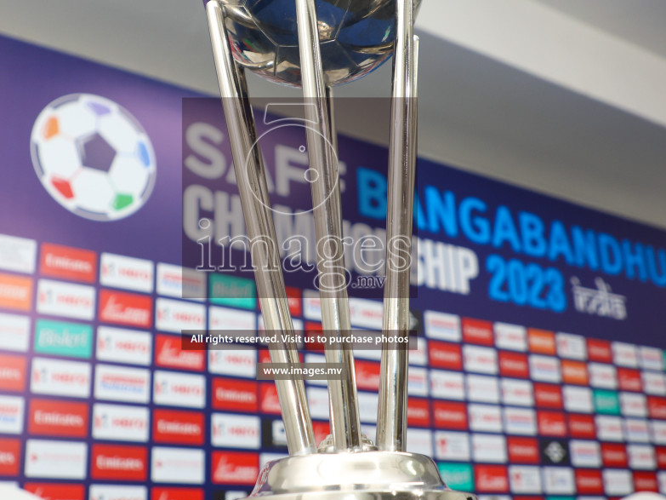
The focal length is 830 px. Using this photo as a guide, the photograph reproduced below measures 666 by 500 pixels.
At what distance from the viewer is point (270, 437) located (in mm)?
2428

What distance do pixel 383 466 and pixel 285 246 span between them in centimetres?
211

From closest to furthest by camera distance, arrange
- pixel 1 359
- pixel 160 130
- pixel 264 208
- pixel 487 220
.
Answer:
pixel 264 208
pixel 1 359
pixel 160 130
pixel 487 220

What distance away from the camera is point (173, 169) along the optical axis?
8.13 feet

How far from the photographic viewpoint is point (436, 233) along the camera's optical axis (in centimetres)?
304

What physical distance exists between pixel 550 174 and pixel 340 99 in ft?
3.48

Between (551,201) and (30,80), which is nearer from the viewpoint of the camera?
(30,80)

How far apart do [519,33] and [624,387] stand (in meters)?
1.57

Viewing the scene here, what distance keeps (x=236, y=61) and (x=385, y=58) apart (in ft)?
0.45

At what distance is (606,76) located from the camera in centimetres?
289

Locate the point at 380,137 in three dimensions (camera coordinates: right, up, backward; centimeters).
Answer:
(17, 40, -296)

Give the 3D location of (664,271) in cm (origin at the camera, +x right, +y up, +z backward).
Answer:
(151, -10, -385)

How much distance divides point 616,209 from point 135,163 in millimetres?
2292

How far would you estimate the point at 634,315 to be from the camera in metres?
3.58

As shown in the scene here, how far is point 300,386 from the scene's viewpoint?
0.63 metres

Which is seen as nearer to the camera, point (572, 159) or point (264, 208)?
point (264, 208)

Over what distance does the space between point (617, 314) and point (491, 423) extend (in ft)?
3.04

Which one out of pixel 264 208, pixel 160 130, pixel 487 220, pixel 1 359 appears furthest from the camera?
pixel 487 220

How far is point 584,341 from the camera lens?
3.35 m

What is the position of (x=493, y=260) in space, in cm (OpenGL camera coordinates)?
(61, -4, -319)

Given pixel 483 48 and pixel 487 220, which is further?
pixel 487 220

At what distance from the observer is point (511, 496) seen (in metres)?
2.91

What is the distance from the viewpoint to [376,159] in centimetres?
299
